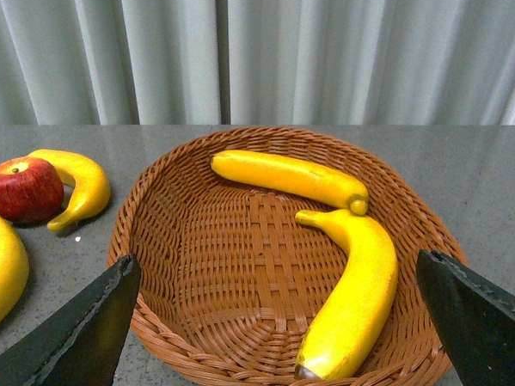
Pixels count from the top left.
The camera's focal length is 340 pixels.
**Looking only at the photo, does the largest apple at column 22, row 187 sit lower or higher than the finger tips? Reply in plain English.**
In the photo, the largest apple at column 22, row 187 appears higher than the finger tips.

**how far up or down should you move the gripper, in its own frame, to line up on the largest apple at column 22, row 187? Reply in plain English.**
The up/down move of the end effector in its own frame that lines it up with the largest apple at column 22, row 187 is 10.4 centimetres down.

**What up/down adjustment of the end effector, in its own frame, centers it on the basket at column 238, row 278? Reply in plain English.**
For the arm to point straight at the basket at column 238, row 278, its up/down shift in the tool frame is 14.6 centimetres down.

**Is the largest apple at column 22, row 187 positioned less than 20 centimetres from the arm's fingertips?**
No.

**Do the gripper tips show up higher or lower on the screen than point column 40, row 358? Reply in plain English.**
The gripper tips are higher in the picture.

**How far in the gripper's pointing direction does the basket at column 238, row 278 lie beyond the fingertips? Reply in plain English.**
In the gripper's forward direction, the gap from the tips to the basket at column 238, row 278 measures 13.7 centimetres.

